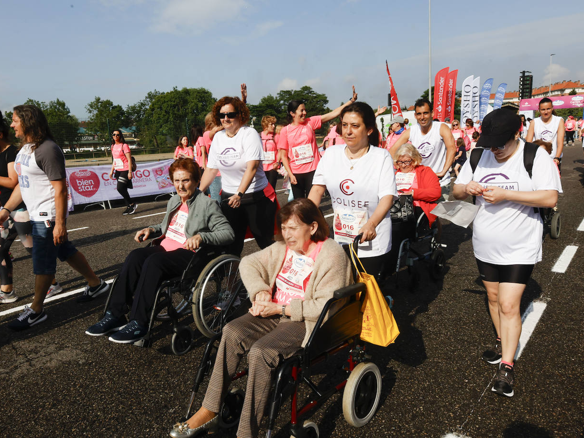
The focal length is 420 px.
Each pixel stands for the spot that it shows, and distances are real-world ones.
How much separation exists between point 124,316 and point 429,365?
248cm

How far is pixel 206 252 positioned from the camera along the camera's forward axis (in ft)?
11.6

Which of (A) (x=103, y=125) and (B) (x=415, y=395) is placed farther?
(A) (x=103, y=125)

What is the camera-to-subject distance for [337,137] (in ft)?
33.1

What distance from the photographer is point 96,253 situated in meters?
6.64

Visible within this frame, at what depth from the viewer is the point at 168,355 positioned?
3455mm

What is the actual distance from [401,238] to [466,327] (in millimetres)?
1129

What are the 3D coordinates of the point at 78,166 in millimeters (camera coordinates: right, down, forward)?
(-5668, -1402, 11328)

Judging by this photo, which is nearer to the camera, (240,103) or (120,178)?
(240,103)

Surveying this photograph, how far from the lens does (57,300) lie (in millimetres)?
4761

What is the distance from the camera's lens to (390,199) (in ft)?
9.44

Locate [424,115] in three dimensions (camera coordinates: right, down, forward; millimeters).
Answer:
(1704, -1320, 5383)

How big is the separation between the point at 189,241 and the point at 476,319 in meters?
2.64

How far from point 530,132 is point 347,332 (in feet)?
20.1

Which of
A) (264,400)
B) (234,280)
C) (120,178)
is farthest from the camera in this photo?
(120,178)

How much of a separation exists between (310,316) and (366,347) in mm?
753

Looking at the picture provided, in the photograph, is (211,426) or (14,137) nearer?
(211,426)

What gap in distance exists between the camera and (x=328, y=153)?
3167 mm

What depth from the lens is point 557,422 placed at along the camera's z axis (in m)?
2.44

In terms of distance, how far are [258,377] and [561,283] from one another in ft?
12.8

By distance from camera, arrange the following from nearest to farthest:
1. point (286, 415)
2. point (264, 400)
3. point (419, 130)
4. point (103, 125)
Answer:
point (264, 400)
point (286, 415)
point (419, 130)
point (103, 125)

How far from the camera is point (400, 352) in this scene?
10.9ft

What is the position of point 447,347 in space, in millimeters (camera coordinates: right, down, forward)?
(1247, 1027, 3358)
